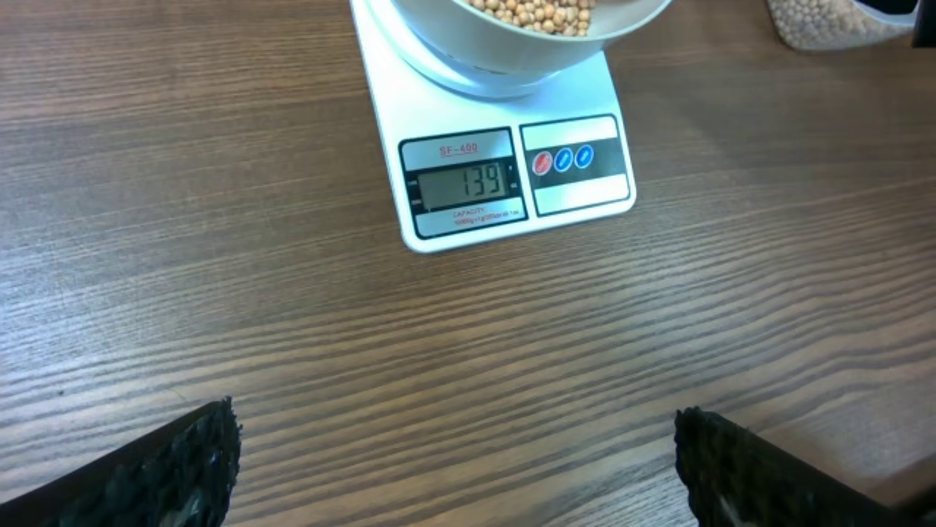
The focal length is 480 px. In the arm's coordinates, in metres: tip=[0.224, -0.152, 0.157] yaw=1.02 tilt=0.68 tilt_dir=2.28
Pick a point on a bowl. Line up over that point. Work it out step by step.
Bowl: at (486, 43)
Where the gripper would land: (391, 383)
Error right in the image ≈ 0.028 m
Error up in the image ≈ 0.150 m
Image right, in the arm's axes = (cos(yaw), sin(yaw)) = (cos(1.02), sin(1.02)) = (0.523, 0.852)
Image up, in the arm's axes = (-sin(yaw), cos(yaw)) = (-0.852, 0.523)
Move = error right · image right + error up · image up = 0.028 · (0.523, 0.852) + 0.150 · (-0.852, 0.523) = (-0.113, 0.102) m
Target = tip + move = (0.224, -0.152) + (-0.113, 0.102) = (0.111, -0.050) m
Length of the move = √((-0.113)² + 0.102²) = 0.152 m
Already lined up (within 0.02 m)? 0.152 ≥ 0.02, so no
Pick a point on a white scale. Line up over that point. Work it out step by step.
White scale: at (508, 167)
Where the gripper would land: (391, 383)
Error right in the image ≈ 0.061 m
Error up in the image ≈ 0.123 m
Image right, in the arm's axes = (cos(yaw), sin(yaw)) = (cos(1.02), sin(1.02)) = (0.523, 0.852)
Image up, in the arm's axes = (-sin(yaw), cos(yaw)) = (-0.852, 0.523)
Move = error right · image right + error up · image up = 0.061 · (0.523, 0.852) + 0.123 · (-0.852, 0.523) = (-0.073, 0.116) m
Target = tip + move = (0.224, -0.152) + (-0.073, 0.116) = (0.151, -0.036) m
Length of the move = √((-0.073)² + 0.116²) = 0.137 m
Already lined up (within 0.02 m)? 0.137 ≥ 0.02, so no
